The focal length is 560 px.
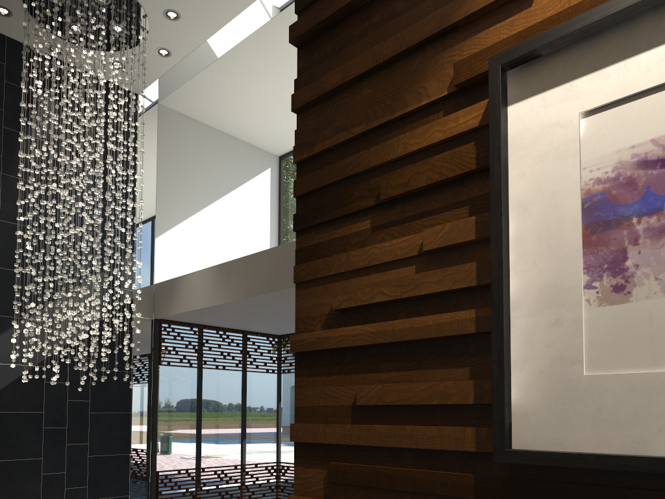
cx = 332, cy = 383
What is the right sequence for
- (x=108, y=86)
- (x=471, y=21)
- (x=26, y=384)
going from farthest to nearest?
(x=108, y=86)
(x=26, y=384)
(x=471, y=21)

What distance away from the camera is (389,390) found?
1.25 meters

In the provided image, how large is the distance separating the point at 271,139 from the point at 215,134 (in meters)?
0.90

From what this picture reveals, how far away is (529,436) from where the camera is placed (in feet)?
3.30

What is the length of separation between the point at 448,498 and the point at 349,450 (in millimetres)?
285

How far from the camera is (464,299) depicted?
1.15 meters

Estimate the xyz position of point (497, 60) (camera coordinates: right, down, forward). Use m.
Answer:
(0.31, -0.61, 1.05)

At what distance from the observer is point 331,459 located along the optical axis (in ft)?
4.54

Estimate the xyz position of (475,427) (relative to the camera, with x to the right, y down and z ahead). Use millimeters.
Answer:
(285, 86, 1116)

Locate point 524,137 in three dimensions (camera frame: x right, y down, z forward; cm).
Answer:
(35, -46, 104)

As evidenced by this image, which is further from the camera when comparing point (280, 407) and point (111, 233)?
point (280, 407)

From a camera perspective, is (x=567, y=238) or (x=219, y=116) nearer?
(x=567, y=238)

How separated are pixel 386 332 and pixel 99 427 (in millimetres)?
6841

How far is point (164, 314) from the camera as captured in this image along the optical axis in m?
7.70

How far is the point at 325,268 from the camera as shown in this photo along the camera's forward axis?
1417 mm

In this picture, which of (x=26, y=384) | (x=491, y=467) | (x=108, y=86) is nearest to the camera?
(x=491, y=467)

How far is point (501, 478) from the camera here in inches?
41.9

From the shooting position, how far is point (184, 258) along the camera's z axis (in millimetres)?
8295

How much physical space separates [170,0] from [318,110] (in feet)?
19.6

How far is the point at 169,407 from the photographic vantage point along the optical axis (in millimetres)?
8026

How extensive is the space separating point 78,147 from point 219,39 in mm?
2180

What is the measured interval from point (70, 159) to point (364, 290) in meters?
7.26

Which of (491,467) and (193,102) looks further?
(193,102)
